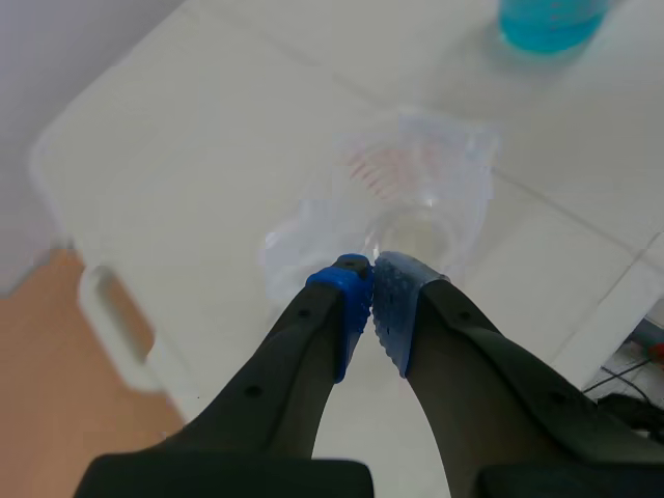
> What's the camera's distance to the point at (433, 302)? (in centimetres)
9.0 centimetres
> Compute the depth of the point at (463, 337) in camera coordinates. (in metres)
0.078 metres
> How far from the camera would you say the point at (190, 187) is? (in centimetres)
36.4 centimetres
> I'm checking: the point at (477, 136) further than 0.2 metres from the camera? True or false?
True
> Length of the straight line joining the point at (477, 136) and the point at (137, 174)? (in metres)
0.308 metres
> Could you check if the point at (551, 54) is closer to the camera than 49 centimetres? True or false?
True
